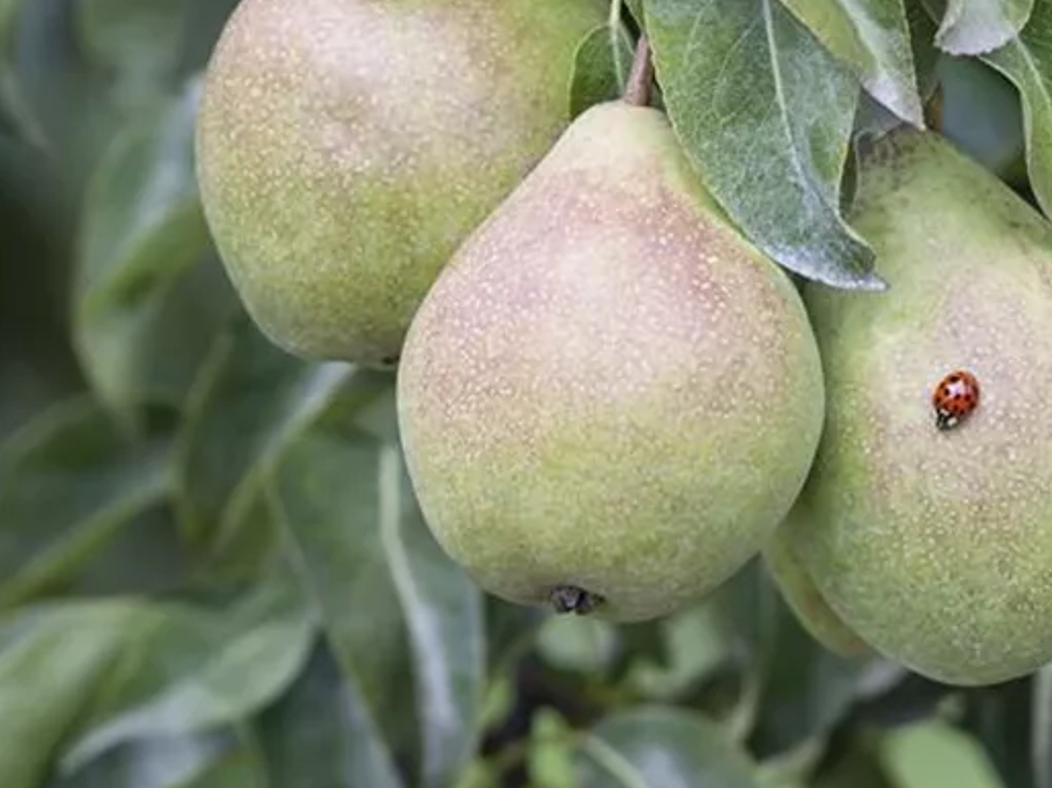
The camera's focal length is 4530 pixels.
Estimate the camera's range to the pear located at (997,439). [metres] Judging by eye, the pear located at (997,439) is 0.730 m from the camera.
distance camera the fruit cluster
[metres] The depth at the fruit cluster is 0.716 m.
